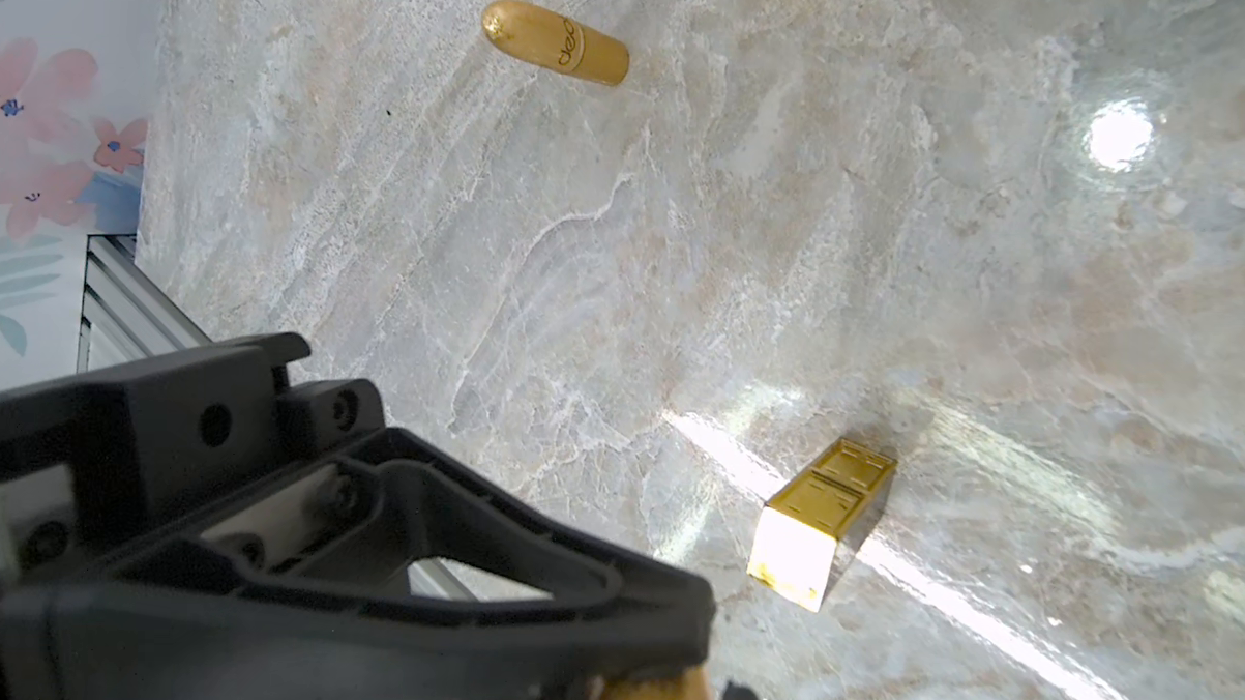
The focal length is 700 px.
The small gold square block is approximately 1 inch in width.
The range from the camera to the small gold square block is 8 inches.
